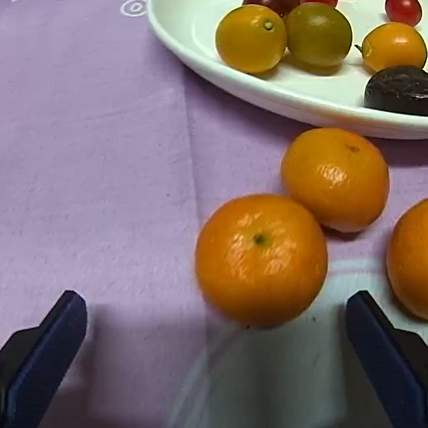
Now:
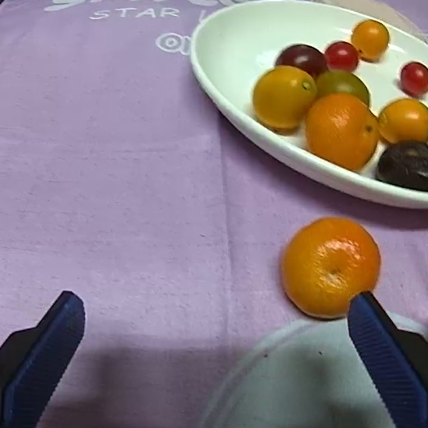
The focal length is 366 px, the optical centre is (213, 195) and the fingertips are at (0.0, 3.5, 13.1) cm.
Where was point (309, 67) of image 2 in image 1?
[277, 4]
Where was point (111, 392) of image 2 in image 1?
[92, 381]
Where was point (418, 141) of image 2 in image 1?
[409, 65]
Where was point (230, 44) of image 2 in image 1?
out of view
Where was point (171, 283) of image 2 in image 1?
[133, 251]
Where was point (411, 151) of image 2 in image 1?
[401, 75]
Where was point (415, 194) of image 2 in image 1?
[411, 119]
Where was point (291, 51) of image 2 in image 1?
out of view
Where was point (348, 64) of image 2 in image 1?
[325, 0]
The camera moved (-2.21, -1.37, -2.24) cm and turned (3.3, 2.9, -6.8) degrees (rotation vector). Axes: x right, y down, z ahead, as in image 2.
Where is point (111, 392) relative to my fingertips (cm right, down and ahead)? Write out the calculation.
Match in image 1: (92, 381)
Lens distortion: too large to triangulate
Depth ≈ 12.5 cm
Right of the camera ≈ -4.0 cm
Down from the camera ≈ 7.8 cm
Offset = (right, down, depth) - fingertips = (-4.0, 7.8, 12.5) - (0.0, 3.5, 13.1) = (-4.0, 4.3, -0.6) cm
Between the fingers? no
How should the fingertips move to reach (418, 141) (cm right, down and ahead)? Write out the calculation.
Match in image 1: (409, 65)
Lens distortion: too large to triangulate
Depth ≈ 19.6 cm
Right of the camera ≈ 12.4 cm
Down from the camera ≈ -3.3 cm
Offset = (right, down, depth) - fingertips = (12.4, -3.3, 19.6) - (0.0, 3.5, 13.1) = (12.4, -6.8, 6.5) cm
Between the fingers? no
